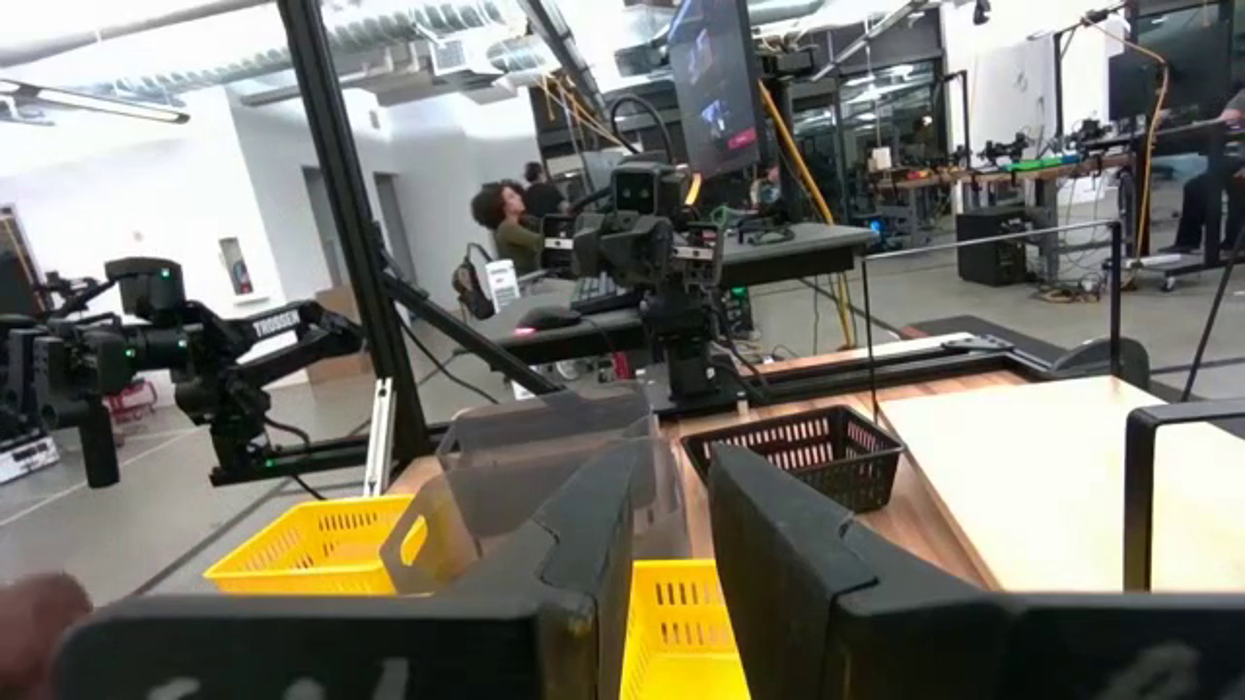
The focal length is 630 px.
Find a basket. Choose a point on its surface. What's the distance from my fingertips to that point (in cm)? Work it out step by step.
Where the fingertips would meet: at (678, 461), depth ≈ 10.9 cm
Basket: at (823, 444), depth ≈ 57.6 cm
Ahead = object depth - fingertip depth = 57.6 - 10.9 = 46.7 cm
Right of the fingertips ≈ 17.9 cm
Down from the fingertips ≈ 6.4 cm
Straight-line distance = sqrt(ahead^2 + right^2 + down^2) = sqrt(46.7^2 + 17.9^2 + 6.4^2) = 50.4 cm
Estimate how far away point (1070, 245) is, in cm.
396.4
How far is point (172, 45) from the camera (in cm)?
376.8
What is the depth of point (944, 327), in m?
3.554
